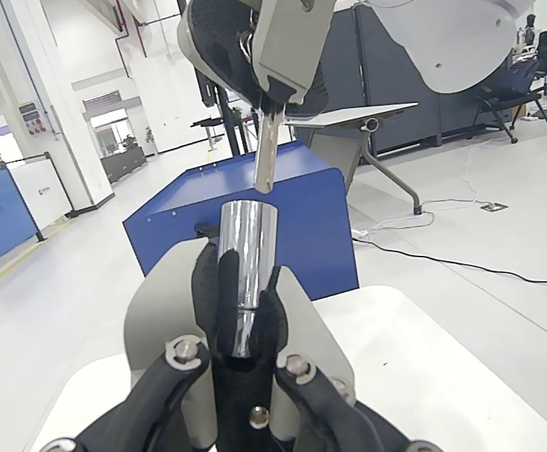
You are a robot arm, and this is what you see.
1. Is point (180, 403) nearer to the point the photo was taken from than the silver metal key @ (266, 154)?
Yes
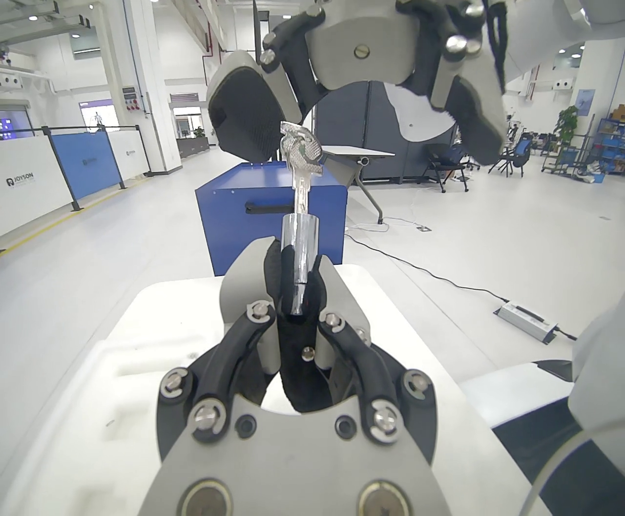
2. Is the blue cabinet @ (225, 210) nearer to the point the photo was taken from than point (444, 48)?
No
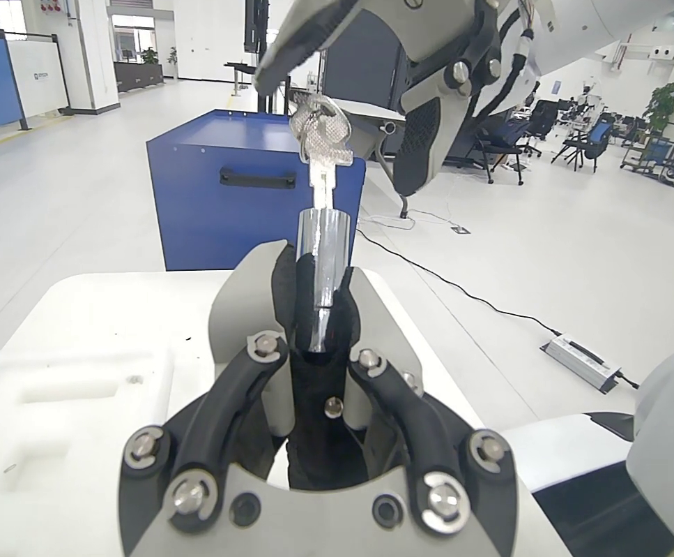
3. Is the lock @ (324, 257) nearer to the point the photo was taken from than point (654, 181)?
Yes
